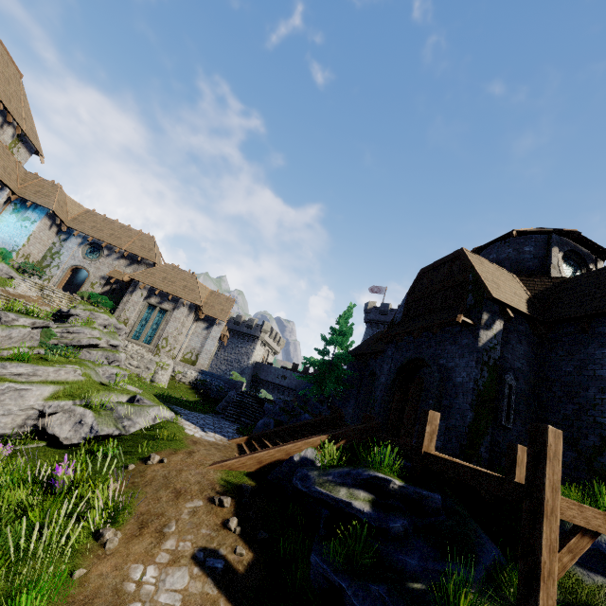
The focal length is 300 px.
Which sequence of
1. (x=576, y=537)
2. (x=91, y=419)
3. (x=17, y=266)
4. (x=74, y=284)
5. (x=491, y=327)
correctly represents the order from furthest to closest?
(x=74, y=284) > (x=17, y=266) > (x=491, y=327) > (x=91, y=419) > (x=576, y=537)

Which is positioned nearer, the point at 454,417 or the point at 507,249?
the point at 454,417

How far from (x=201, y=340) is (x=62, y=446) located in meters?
21.7

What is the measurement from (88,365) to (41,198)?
2359cm

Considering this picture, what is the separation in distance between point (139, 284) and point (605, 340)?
30631 millimetres

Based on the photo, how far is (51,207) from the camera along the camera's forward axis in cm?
2686

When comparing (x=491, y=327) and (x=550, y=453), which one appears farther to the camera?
(x=491, y=327)

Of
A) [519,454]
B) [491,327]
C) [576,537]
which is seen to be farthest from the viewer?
[491,327]

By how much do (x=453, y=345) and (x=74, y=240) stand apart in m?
34.3

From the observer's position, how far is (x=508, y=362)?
1131 centimetres

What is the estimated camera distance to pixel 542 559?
4578 mm

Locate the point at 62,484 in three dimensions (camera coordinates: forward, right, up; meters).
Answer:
(7.25, -5.77, -4.34)

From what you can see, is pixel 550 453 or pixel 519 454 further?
pixel 519 454

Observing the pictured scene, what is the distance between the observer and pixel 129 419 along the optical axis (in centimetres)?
1062

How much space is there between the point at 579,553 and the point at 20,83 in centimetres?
4670

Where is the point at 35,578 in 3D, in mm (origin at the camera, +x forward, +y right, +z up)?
(4688, -4138, -4255)

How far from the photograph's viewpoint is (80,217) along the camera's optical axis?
31078 millimetres

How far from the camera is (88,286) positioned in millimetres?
29172

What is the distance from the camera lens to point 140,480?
307 inches

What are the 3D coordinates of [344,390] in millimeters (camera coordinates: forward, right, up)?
(26906, 3658, -7778)

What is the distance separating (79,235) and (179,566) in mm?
33226

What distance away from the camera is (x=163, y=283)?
28438 mm

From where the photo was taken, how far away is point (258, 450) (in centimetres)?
1030
